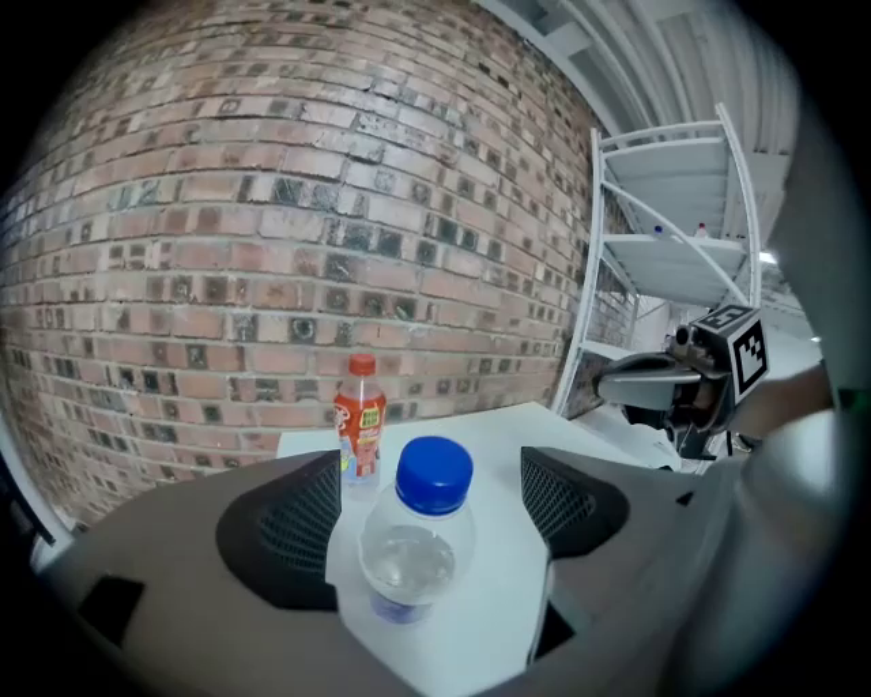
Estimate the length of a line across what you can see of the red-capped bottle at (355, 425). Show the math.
Real size ~ 5.6 cm
Endpoints: (336, 425), (383, 425)
Apparent size = 383 - 336 = 47 px
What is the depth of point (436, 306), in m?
0.463
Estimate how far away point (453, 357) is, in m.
0.521
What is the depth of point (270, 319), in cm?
31.1
